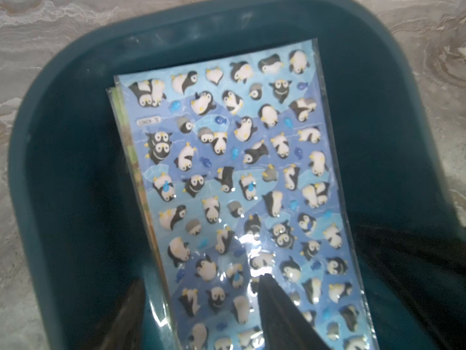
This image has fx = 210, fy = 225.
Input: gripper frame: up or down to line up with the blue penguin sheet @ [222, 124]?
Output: Up.
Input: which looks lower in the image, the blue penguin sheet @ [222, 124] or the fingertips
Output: The fingertips.
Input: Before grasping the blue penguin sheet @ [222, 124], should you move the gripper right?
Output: Yes.
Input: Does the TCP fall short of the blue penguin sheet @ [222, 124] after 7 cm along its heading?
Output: No.
